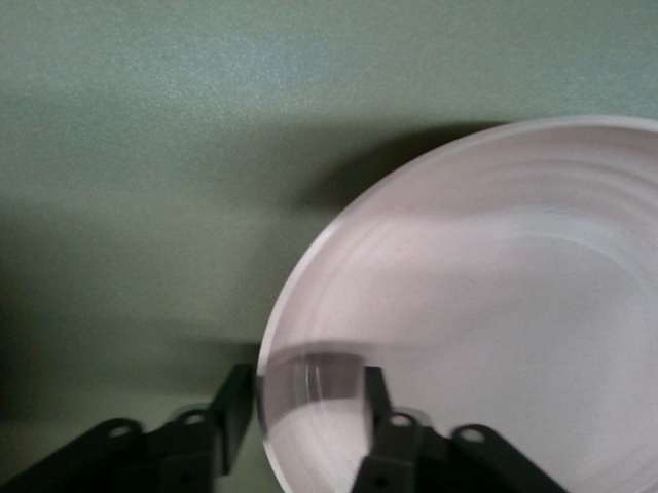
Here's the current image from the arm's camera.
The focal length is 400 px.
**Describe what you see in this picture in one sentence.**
A black two-fingered gripper is at the left edge of a round, pale pink plate on a plain greenish-grey surface.

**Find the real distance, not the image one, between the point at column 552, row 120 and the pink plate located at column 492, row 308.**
about 7.1 cm

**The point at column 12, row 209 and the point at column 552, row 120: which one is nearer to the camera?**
the point at column 552, row 120

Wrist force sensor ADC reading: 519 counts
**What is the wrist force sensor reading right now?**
The wrist force sensor reads 519 counts.

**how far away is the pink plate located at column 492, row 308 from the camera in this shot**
about 15.5 cm

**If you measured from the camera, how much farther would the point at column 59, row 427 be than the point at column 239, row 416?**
about 3.8 cm

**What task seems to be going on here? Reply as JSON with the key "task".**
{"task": "grasping a plate by its rim"}

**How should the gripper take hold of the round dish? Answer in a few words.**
Pinch its rim gently.

